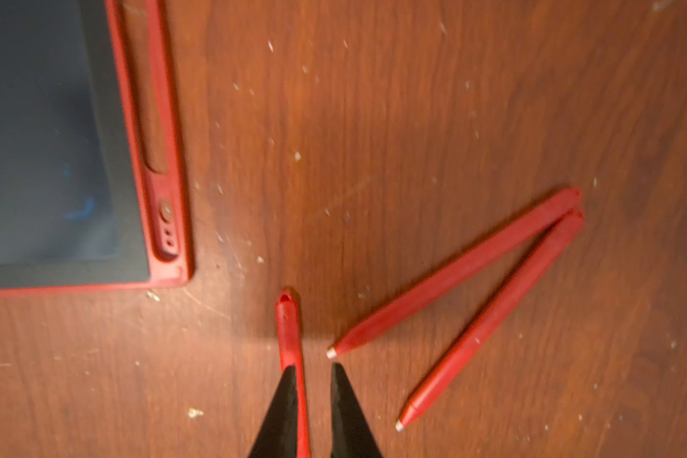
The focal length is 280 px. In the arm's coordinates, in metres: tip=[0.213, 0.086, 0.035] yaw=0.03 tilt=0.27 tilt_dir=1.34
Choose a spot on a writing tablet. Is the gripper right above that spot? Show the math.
Writing tablet: at (13, 126)
Spot straight below the gripper: (315, 337)
Error right in the image ~ -0.104 m
Error up in the image ~ 0.080 m
Image right, in the arm's axes = (cos(yaw), sin(yaw)) = (cos(0.03), sin(0.03)) = (1.000, 0.030)
Image up, in the arm's axes = (-sin(yaw), cos(yaw)) = (-0.030, 1.000)
Move = error right * image right + error up * image up = -0.104 * (1.000, 0.030) + 0.080 * (-0.030, 1.000) = (-0.106, 0.077) m
Target = tip + move = (0.213, 0.086) + (-0.106, 0.077) = (0.107, 0.163) m
Distance to move = sqrt((-0.106)**2 + 0.077**2) = 0.131 m
Lined up (within 0.02 m)? 0.131 >= 0.02, so no
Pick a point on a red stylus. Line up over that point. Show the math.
Red stylus: at (289, 331)
Spot straight below the gripper: (315, 337)
Error right in the image ~ -0.011 m
Error up in the image ~ 0.004 m
Image right, in the arm's axes = (cos(yaw), sin(yaw)) = (cos(0.03), sin(0.03)) = (1.000, 0.030)
Image up, in the arm's axes = (-sin(yaw), cos(yaw)) = (-0.030, 1.000)
Move = error right * image right + error up * image up = -0.011 * (1.000, 0.030) + 0.004 * (-0.030, 1.000) = (-0.011, 0.004) m
Target = tip + move = (0.213, 0.086) + (-0.011, 0.004) = (0.202, 0.090) m
Distance to move = sqrt((-0.011)**2 + 0.004**2) = 0.012 m
Lined up before moving (within 0.02 m)? 0.012 < 0.02, so yes
